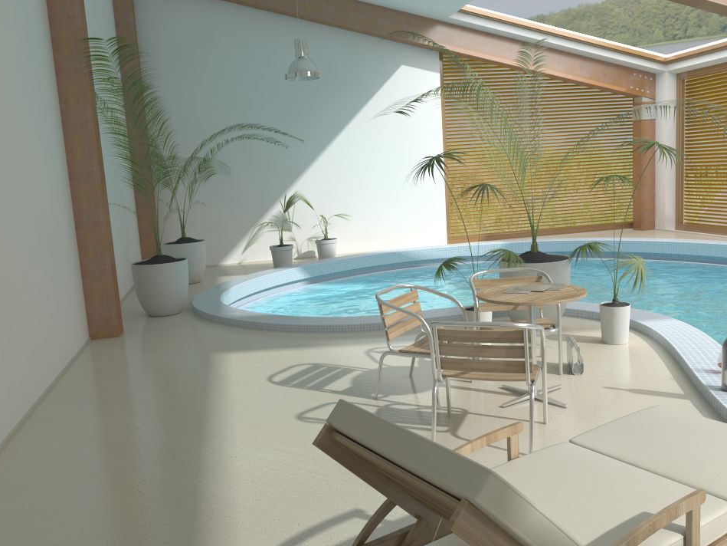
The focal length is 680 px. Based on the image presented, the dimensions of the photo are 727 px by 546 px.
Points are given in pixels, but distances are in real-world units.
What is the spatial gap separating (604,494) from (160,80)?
11266 mm

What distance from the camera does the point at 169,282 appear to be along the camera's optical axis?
7.94 meters

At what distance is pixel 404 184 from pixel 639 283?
493 centimetres

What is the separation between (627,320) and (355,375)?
7.61 ft

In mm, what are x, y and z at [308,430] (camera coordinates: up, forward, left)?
(-978, 4214, 343)

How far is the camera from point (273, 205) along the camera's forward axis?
41.1 feet

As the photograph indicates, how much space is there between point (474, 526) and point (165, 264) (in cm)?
682

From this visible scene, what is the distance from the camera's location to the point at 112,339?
7.05 meters

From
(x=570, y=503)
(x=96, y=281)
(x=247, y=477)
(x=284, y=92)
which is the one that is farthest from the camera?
(x=284, y=92)

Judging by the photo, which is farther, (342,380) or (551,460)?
(342,380)

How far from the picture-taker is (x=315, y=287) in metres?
11.0

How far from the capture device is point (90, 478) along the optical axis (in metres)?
3.72

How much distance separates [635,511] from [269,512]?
1.72 metres

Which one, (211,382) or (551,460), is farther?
(211,382)

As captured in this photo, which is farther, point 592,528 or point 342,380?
point 342,380

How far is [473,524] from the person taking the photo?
1593 mm

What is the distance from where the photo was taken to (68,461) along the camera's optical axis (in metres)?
3.97

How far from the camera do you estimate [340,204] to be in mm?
12772

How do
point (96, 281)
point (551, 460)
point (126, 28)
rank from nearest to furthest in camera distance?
point (551, 460) < point (96, 281) < point (126, 28)

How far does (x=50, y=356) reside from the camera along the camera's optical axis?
557 cm

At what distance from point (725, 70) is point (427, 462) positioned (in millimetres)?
12516

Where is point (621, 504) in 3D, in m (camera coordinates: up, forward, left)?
(-0.75, 2.22, -0.84)

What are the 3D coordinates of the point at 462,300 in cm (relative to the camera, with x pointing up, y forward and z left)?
(-38, 918, -133)
